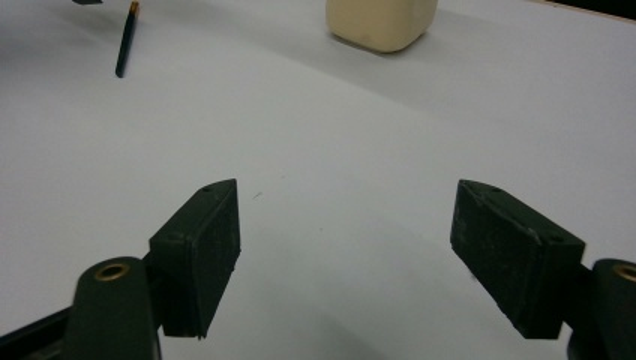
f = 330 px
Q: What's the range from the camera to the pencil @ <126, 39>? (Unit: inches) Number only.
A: 11.7
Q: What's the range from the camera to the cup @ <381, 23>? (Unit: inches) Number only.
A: 10.3
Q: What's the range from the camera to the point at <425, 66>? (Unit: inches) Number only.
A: 10.9
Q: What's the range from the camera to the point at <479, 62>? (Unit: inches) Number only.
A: 11.1
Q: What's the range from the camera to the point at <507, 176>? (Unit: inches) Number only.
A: 7.7
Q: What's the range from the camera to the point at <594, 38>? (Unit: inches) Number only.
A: 12.2
